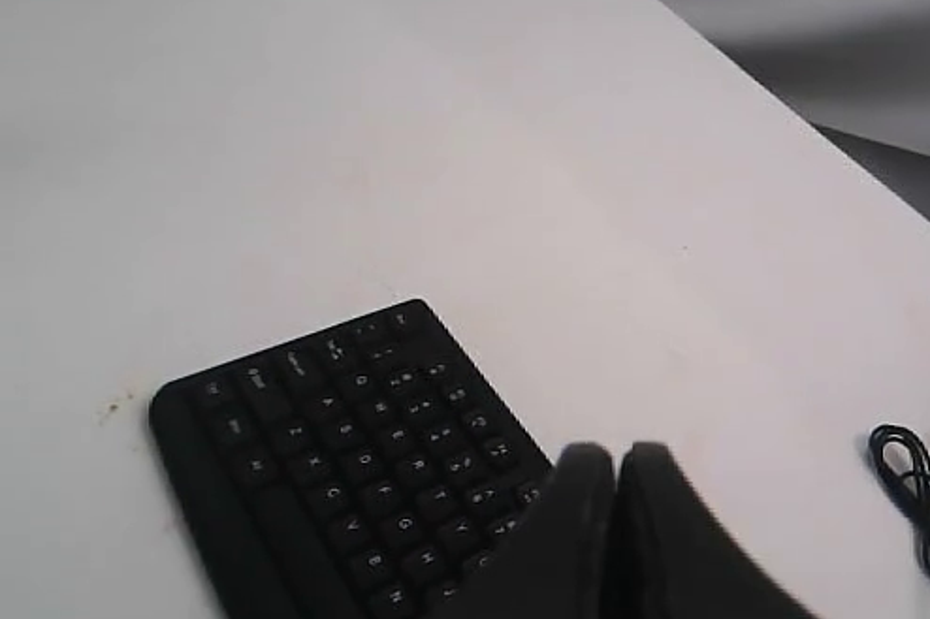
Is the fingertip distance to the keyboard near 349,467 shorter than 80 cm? Yep
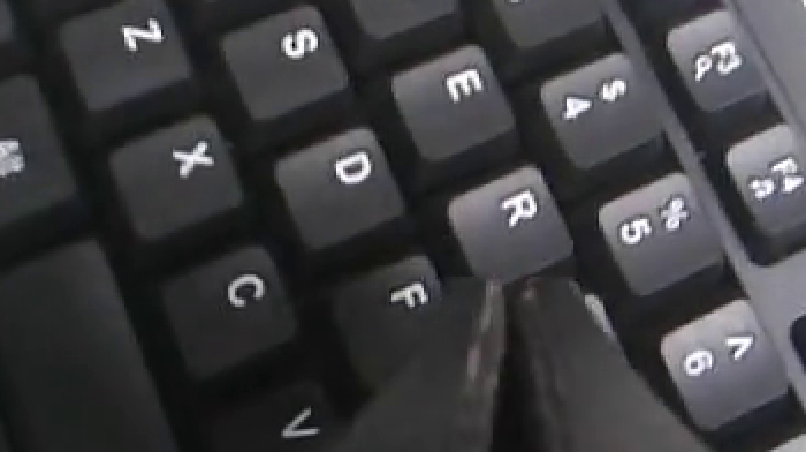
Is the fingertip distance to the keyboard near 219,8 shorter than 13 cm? Yep
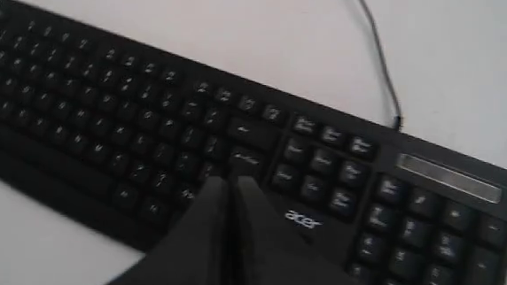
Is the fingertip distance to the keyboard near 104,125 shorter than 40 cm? Yep
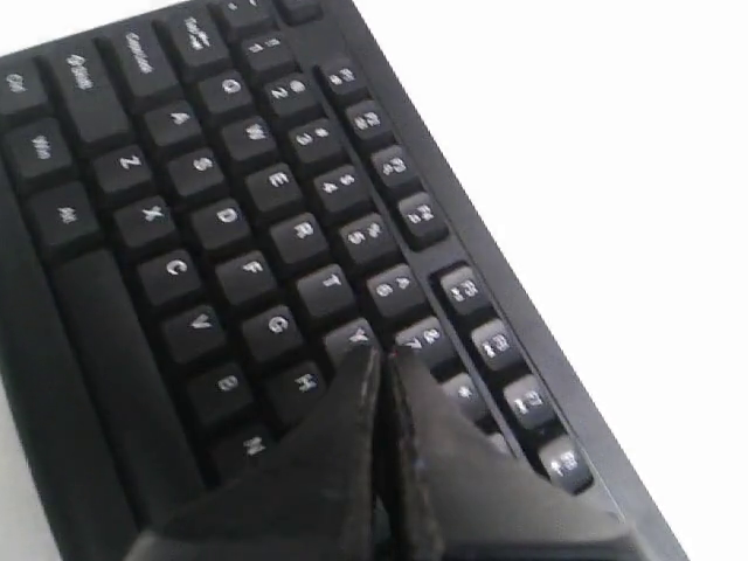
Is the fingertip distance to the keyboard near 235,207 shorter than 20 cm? Yep
